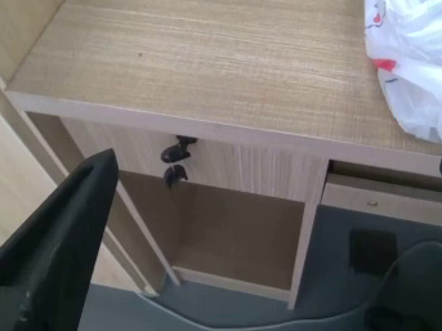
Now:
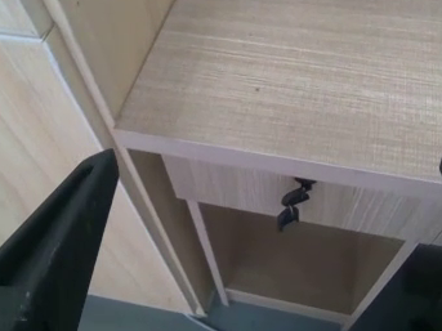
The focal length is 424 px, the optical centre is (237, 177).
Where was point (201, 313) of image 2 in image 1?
[152, 292]
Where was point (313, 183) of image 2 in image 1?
[195, 141]
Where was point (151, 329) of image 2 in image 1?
[105, 308]
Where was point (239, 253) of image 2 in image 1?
[187, 232]
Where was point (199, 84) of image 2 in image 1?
[88, 50]
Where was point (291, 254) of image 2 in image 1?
[238, 233]
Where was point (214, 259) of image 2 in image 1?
[150, 232]
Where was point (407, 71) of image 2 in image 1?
[281, 37]
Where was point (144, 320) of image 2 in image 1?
[100, 299]
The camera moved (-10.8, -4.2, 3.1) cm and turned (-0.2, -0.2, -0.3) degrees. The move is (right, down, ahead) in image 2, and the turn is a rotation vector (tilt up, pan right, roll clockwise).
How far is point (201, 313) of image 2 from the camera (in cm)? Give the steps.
Same point in image 1: (152, 292)
Lens distortion: small
Without the rotation = (152, 292) rotated by (0.2, 0.2, 0.3) degrees = (153, 290)
Disparity in x = 153 - 201 = -48 px
Pixels from centre = 153 - 237 = -84 px
Depth = (focal length * move right - pixels from centre * move ahead) / disparity = (424 * (-10.8) - (-84) * 3.1) / (-48) = (-4579.2 - (-260.4)) / (-48) = -4318.8 / (-48) = 90.0 cm
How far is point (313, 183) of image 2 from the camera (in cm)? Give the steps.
Same point in image 1: (195, 141)
Lens distortion: small
Without the rotation = (195, 141) rotated by (0.2, 0.2, 0.3) degrees = (197, 139)
Disparity in x = 197 - 313 = -116 px
Pixels from centre = 197 - 237 = -40 px
Depth = (focal length * move right - pixels from centre * move ahead) / disparity = (424 * (-10.8) - (-40) * 3.1) / (-116) = (-4579.2 - (-124)) / (-116) = -4455.2 / (-116) = 38.4 cm
